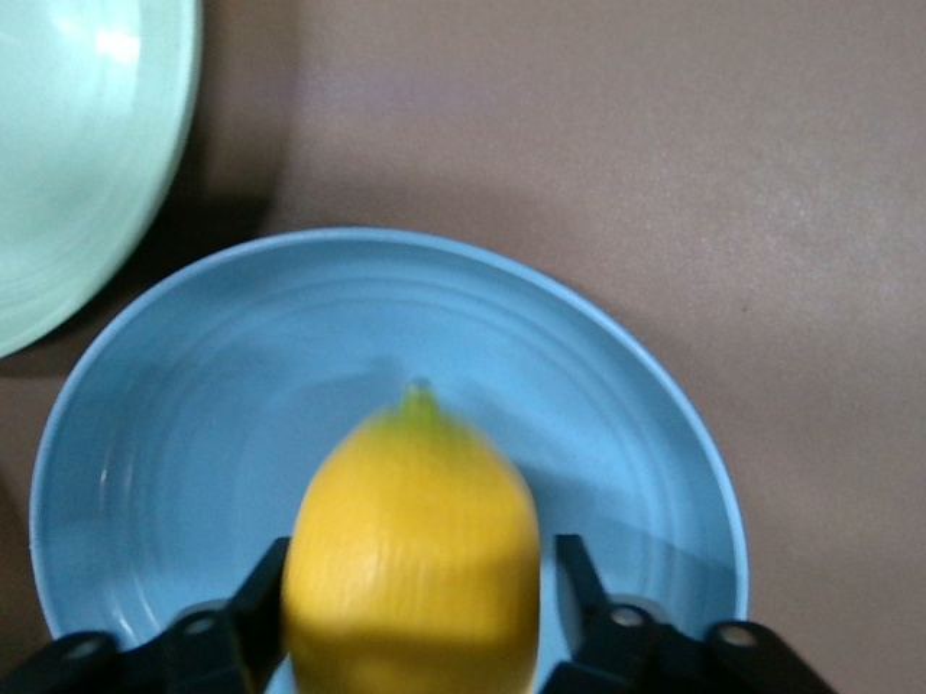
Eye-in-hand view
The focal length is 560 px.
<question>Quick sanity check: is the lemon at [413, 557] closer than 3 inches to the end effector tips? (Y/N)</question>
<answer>Y</answer>
